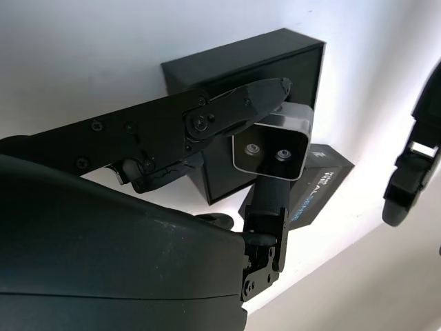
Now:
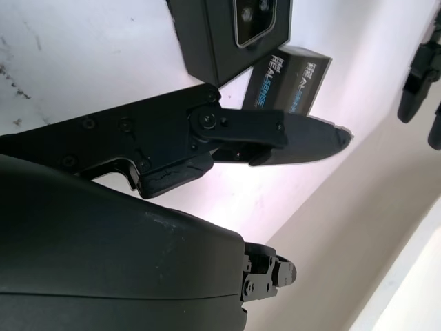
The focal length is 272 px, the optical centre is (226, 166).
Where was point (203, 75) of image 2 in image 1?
[195, 186]
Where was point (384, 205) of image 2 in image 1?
[400, 295]
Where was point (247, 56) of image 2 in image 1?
[247, 175]
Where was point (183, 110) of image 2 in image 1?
on the gripper
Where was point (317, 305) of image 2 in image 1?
out of view
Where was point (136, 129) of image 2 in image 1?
on the gripper
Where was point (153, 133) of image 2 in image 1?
on the gripper
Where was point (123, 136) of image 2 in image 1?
on the gripper
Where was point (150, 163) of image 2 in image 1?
on the gripper
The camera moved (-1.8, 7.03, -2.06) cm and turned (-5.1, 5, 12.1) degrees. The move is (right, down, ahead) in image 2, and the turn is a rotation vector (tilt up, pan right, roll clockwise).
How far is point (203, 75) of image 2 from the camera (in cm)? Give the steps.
Same point in image 1: (195, 186)
Lens distortion: small
Without the rotation = (195, 186) rotated by (5.1, -5, -12.1) degrees = (173, 171)
Parallax in y = 171 − 75 = 96 px
Pixels from centre = 171 − 166 = 5 px
Depth = (focal length × move down − pixels from centre × move ahead) ÷ parallax = (272 × 7.03 − 5 × (-2.06)) ÷ 96 = (1912.16 − (-10.3)) ÷ 96 = 1922.46 ÷ 96 = 20.0 cm
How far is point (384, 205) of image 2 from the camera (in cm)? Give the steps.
Same point in image 1: (400, 295)
Lens distortion: small
Without the rotation = (400, 295) rotated by (5.1, -5, -12.1) degrees = (382, 228)
Parallax in y = 228 − 205 = 23 px
Pixels from centre = 228 − 166 = 62 px
Depth = (focal length × move down − pixels from centre × move ahead) ÷ parallax = (272 × 7.03 − 62 × (-2.06)) ÷ 23 = (1912.16 − (-127.72)) ÷ 23 = 2039.88 ÷ 23 = 88.7 cm
